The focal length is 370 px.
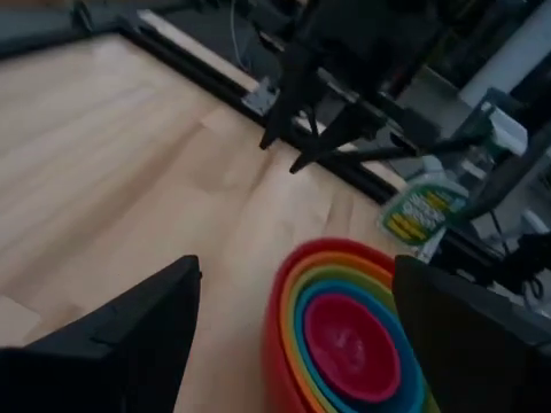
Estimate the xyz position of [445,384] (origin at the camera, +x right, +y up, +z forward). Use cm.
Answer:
(3.8, -4.0, 8.3)

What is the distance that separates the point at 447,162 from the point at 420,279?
0.63 meters

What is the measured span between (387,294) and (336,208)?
269mm

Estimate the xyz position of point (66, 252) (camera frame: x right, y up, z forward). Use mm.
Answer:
(-213, -47, 370)

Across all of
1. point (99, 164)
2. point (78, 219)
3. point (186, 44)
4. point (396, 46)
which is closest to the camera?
point (396, 46)

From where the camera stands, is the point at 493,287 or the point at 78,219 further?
the point at 493,287

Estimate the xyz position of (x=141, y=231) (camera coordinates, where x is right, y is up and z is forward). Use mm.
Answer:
(-158, -29, 436)

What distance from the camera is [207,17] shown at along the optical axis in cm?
334.0

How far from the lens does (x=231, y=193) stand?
56.6 centimetres

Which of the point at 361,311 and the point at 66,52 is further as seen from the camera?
the point at 66,52

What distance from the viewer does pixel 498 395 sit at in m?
0.07

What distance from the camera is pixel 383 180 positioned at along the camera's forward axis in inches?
32.50

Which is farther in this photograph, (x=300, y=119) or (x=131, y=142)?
(x=300, y=119)

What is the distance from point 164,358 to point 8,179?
418 mm

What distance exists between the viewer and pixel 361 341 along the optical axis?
415 mm

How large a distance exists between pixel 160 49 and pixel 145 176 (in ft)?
1.18

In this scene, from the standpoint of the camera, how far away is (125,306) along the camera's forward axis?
2.83 inches

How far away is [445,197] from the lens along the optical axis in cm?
63.8

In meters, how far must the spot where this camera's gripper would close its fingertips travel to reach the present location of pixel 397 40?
0.22

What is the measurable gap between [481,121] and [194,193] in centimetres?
46.0

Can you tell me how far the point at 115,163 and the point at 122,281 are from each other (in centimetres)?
17.9

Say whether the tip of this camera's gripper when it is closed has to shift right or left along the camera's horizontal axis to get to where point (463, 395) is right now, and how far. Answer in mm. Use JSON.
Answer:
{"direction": "right", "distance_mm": 31}

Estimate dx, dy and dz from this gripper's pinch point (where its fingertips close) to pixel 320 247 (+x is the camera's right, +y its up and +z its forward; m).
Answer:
(0.041, -0.025, 0.298)

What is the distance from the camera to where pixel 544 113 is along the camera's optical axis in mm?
613

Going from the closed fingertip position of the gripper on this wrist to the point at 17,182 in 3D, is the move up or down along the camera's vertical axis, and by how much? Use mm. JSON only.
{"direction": "up", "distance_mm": 46}

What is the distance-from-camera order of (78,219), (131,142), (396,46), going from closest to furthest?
(396,46) < (78,219) < (131,142)

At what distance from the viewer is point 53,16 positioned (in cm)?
62.9
